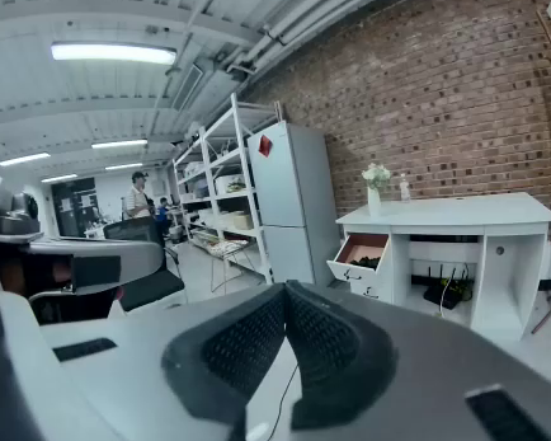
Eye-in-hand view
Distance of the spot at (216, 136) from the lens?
Approx. 2.35m
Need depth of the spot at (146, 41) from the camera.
Approx. 1.33m
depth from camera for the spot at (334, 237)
Approx. 1.81m
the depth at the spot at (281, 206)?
Approx. 1.59m
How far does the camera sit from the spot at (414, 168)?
Approx. 1.22m
